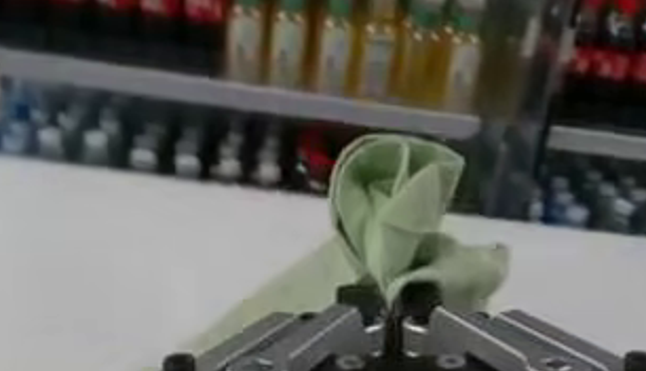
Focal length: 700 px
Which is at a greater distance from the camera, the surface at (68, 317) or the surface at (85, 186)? surface at (85, 186)
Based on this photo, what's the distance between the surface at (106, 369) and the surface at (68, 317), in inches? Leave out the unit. 2.2
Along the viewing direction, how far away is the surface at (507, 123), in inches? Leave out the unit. 42.7
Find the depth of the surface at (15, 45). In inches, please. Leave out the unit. 43.0
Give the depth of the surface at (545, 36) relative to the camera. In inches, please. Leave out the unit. 39.9
